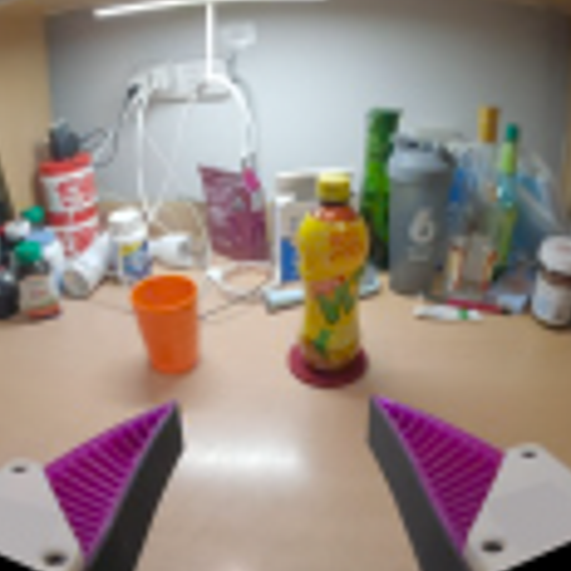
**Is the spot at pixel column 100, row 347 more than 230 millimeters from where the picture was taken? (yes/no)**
yes

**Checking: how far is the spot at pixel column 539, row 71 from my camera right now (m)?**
0.680 meters

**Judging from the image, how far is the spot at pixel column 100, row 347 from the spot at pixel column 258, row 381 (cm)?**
20.9 centimeters

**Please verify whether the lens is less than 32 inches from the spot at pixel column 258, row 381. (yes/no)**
yes

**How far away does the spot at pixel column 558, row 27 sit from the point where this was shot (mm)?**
623 millimeters

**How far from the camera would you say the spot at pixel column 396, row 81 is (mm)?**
730 millimeters

